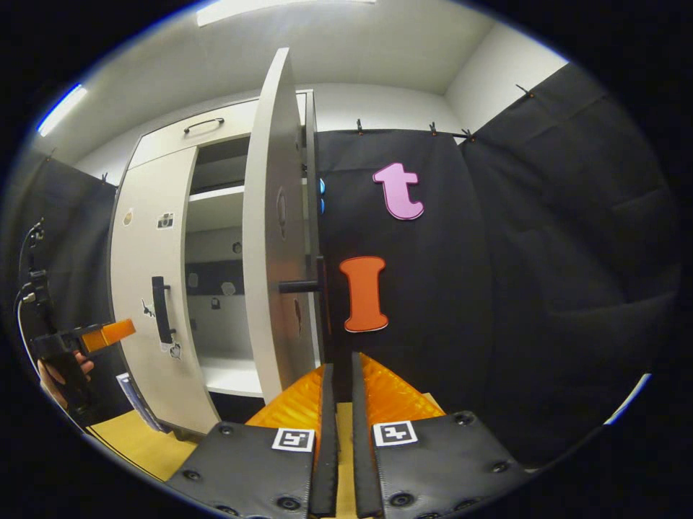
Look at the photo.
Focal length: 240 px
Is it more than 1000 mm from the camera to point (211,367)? No
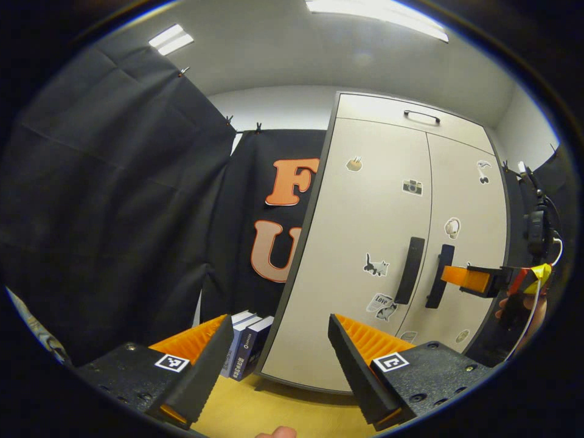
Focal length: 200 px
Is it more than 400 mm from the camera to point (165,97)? Yes
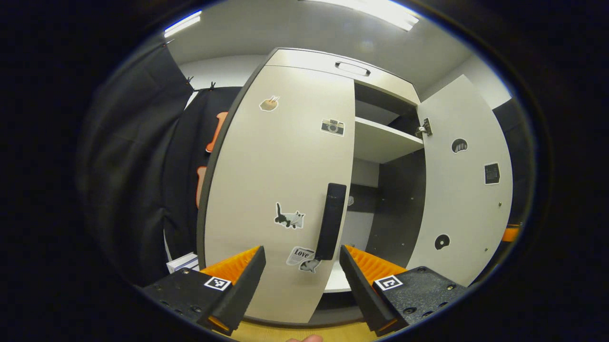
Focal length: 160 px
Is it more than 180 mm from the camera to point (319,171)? Yes
